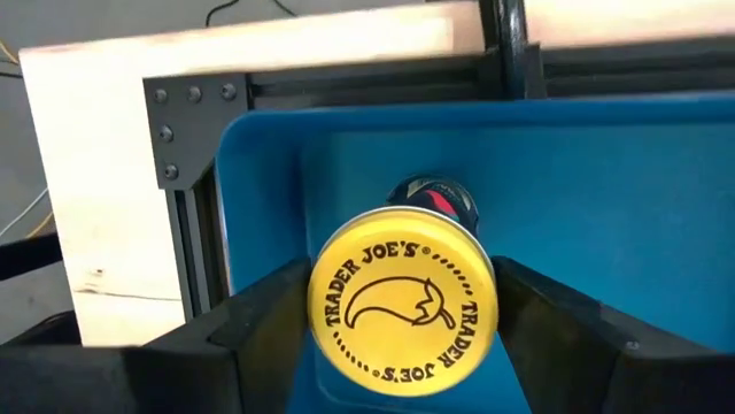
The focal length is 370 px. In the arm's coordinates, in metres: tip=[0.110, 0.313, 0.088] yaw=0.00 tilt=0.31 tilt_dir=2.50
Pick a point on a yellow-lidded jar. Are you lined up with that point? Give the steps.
Yellow-lidded jar: pixel (401, 301)
Spot straight below the gripper: (404, 275)
Gap right in the image ≈ 0.002 m
Gap up in the image ≈ 0.001 m
Image right, in the arm's axes = (cos(yaw), sin(yaw)) = (cos(0.00), sin(0.00)) = (1.000, 0.000)
Image up, in the arm's axes = (-sin(yaw), cos(yaw)) = (0.000, 1.000)
Move = gap right · image right + gap up · image up = 0.002 · (1.000, 0.000) + 0.001 · (0.000, 1.000) = (0.002, 0.001) m
Target = tip + move = (0.110, 0.313) + (0.002, 0.001) = (0.112, 0.314) m
Distance to move = √(0.002² + 0.001²) = 0.002 m
Lined up (within 0.02 m)? 0.002 < 0.02, so yes
